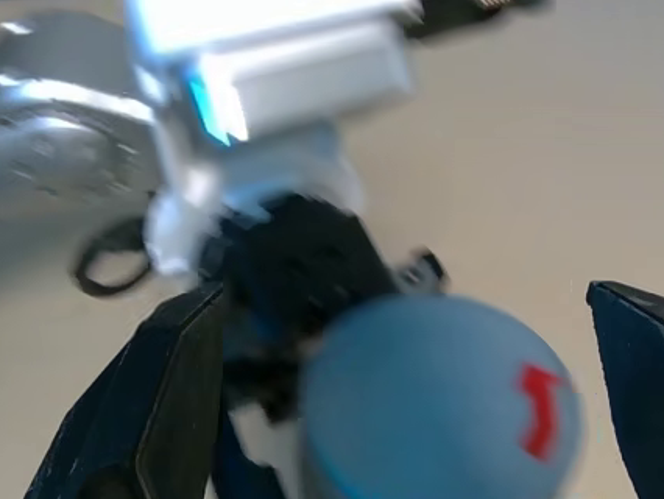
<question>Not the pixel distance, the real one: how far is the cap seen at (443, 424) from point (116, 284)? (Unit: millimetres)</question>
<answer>Around 263 millimetres</answer>
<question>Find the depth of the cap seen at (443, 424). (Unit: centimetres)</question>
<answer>Around 10.8 centimetres</answer>
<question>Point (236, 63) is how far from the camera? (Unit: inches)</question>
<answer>Around 5.0 inches</answer>
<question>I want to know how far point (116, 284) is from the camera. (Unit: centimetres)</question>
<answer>Around 33.3 centimetres</answer>
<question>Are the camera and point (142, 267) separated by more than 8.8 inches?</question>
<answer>Yes</answer>
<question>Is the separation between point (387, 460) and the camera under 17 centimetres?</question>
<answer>Yes</answer>
